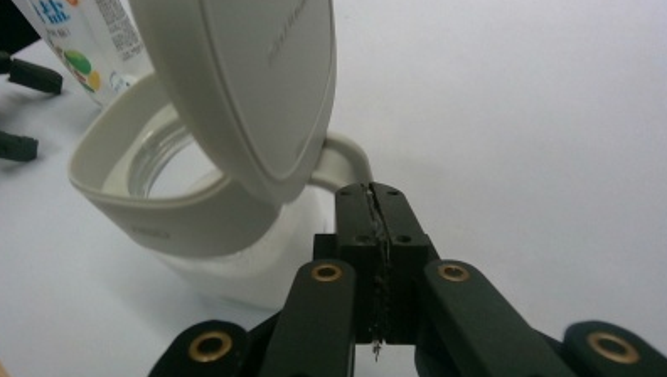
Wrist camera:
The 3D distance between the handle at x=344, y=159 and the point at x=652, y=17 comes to 31 cm.
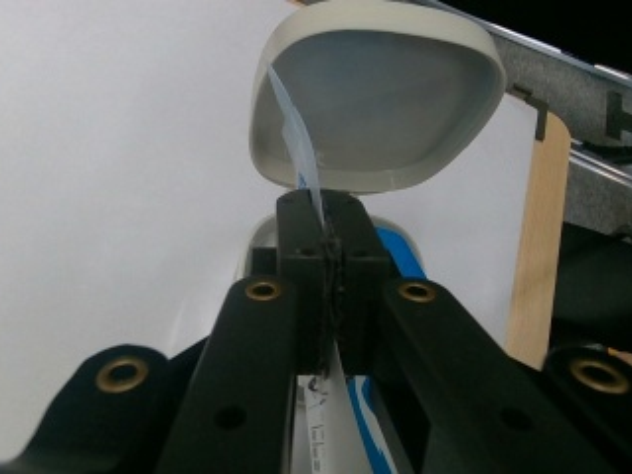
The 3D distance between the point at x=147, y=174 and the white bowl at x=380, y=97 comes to 19 cm.
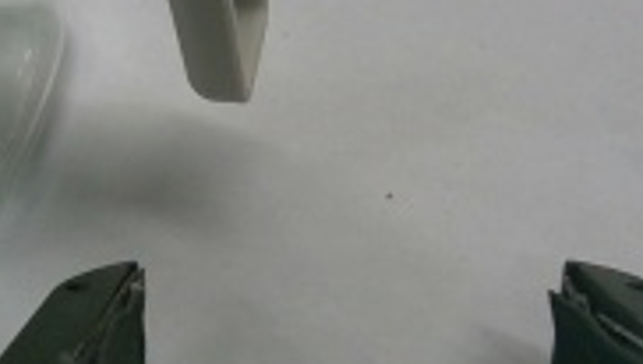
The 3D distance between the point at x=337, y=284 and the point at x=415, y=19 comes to 6 cm.
